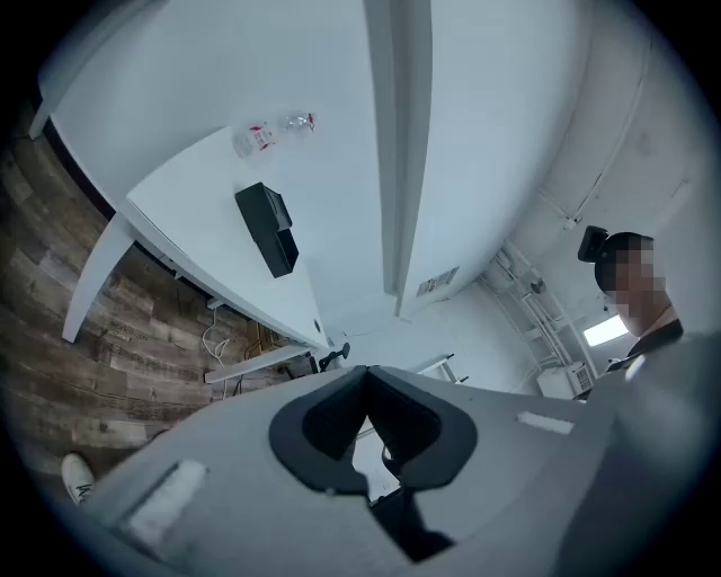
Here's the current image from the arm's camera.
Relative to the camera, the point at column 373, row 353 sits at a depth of 1.98 meters.
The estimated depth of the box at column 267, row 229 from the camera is 0.40 meters.
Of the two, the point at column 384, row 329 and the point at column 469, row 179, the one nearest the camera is the point at column 469, row 179.
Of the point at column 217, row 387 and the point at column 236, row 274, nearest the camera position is the point at column 236, row 274.
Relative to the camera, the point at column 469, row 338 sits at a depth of 1.96 meters.
